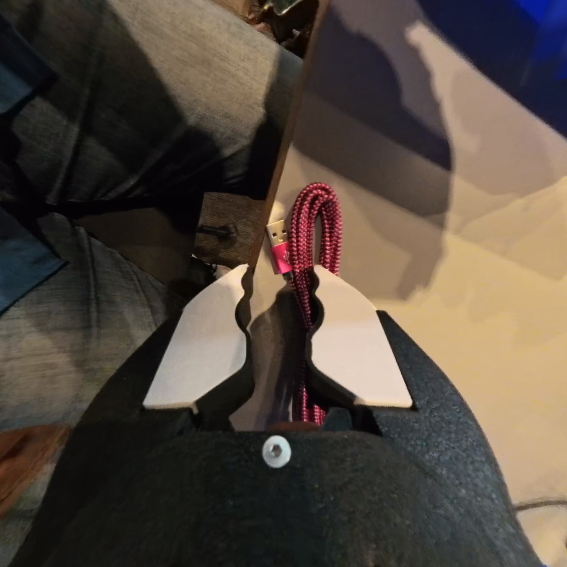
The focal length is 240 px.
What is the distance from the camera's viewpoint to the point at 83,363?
25.7 centimetres

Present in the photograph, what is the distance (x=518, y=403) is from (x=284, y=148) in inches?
12.29

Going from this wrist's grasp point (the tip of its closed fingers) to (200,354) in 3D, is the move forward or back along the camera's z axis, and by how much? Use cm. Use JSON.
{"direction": "back", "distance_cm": 6.9}

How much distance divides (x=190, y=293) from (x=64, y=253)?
186 mm

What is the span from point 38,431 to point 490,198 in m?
1.014

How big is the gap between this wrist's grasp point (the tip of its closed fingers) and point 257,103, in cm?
19.7

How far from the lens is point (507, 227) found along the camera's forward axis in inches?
7.03

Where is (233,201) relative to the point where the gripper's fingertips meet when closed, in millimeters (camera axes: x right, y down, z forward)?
(-170, -274, 680)

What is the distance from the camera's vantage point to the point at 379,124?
0.457ft

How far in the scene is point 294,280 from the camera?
0.470 ft

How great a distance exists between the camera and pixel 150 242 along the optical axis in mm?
364

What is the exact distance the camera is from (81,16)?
0.185m

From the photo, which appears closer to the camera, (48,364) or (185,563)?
(185,563)

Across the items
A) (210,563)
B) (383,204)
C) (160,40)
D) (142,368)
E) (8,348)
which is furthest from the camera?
(8,348)

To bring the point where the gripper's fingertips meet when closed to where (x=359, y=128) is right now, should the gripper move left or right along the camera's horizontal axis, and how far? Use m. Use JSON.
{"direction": "right", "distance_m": 0.046}

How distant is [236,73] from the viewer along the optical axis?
0.740 feet

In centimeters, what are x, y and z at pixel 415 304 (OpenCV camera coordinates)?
(9.7, 1.6, 17.6)

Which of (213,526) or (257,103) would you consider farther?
(257,103)

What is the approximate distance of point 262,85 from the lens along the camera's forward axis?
234 millimetres

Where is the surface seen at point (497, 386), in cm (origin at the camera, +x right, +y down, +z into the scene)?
(19.6, 9.4, 21.8)

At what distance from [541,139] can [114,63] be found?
33.7 centimetres

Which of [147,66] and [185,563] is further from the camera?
[147,66]

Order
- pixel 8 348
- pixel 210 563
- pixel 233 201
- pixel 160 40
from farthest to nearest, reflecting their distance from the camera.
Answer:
pixel 233 201 > pixel 8 348 > pixel 160 40 > pixel 210 563

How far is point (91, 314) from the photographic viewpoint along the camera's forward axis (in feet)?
0.876

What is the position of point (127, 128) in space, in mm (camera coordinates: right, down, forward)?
(-151, -150, 230)
